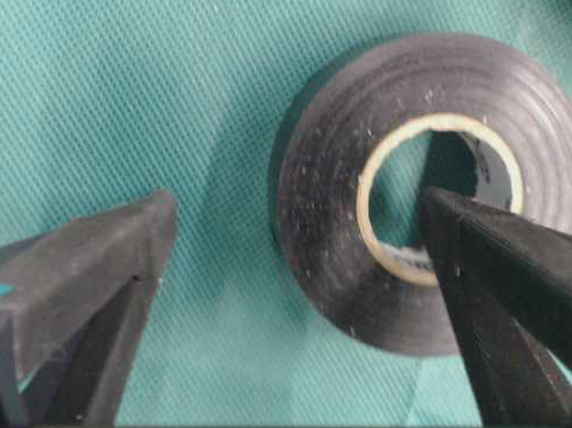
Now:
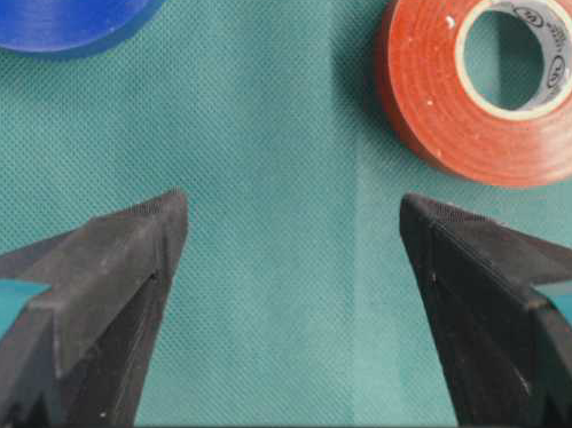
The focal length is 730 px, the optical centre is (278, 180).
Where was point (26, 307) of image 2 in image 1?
on the gripper
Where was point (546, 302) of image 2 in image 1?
on the gripper
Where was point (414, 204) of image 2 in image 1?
on the gripper
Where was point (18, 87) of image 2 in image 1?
out of view
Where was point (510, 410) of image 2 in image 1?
on the gripper
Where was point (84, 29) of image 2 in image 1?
out of view
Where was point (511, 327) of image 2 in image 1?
on the gripper
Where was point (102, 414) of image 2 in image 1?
on the gripper
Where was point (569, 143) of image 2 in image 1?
out of view
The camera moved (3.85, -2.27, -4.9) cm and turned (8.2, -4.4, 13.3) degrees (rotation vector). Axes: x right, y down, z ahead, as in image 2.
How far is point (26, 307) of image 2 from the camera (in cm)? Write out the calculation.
In image 1: it moves with the camera, so can't triangulate
Depth ~ 9.2 cm
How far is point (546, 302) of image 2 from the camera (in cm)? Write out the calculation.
In image 1: it moves with the camera, so can't triangulate
Depth ~ 9.8 cm
